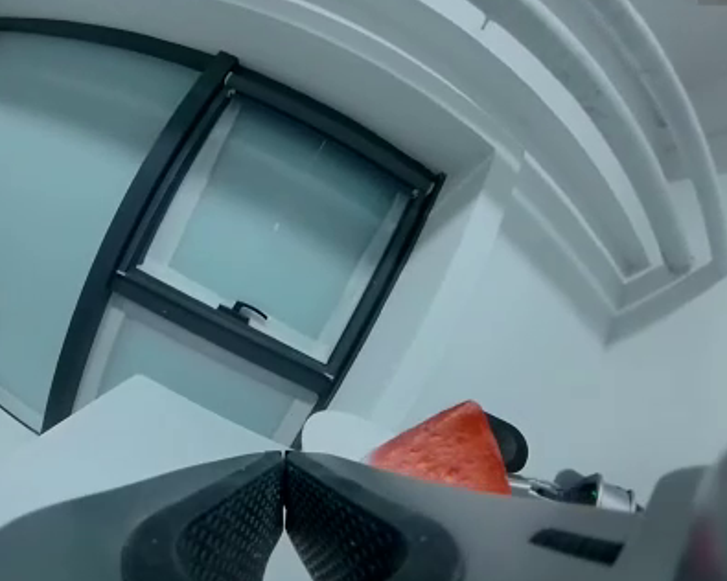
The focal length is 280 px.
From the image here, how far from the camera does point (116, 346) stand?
0.727 metres

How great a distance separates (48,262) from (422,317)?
1311 mm

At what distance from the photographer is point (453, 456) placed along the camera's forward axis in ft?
0.436

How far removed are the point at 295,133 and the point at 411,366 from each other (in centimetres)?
88.5

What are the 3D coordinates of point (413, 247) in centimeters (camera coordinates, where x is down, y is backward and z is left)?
(-15.4, -102.7, -17.9)

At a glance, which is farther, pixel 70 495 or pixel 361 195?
pixel 361 195

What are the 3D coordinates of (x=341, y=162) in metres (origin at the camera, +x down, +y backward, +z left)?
(-0.477, -1.006, 0.066)

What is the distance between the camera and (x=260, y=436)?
60.4cm

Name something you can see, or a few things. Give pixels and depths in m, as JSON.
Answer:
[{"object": "table", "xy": [102, 431], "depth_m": 0.287}, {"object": "watermelon", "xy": [446, 451], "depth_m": 0.134}]

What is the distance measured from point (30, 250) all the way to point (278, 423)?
122.1 centimetres

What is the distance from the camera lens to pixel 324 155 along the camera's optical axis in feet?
3.224

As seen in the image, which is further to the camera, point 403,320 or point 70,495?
point 403,320

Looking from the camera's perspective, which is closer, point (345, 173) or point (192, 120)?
point (192, 120)

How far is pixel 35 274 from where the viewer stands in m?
0.580

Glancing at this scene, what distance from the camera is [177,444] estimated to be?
0.392m

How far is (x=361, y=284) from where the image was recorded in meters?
1.045

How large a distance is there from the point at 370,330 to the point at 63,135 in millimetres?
1436

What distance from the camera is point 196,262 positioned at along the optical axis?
83.5 centimetres
